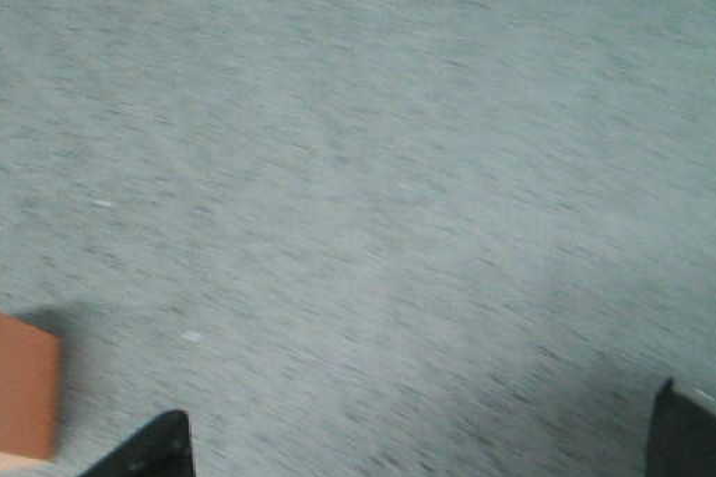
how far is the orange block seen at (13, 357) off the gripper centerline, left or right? left: 17.5 centimetres
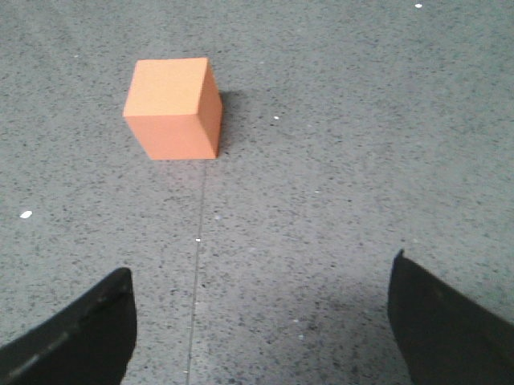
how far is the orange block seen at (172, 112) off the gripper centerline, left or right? left: 6.7 centimetres
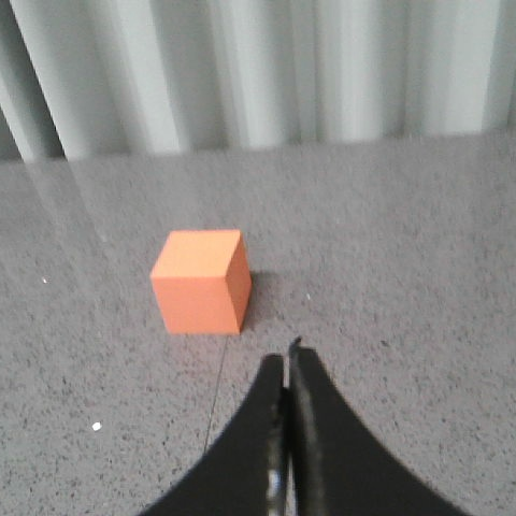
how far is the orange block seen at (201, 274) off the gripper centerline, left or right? left: 6.4 centimetres
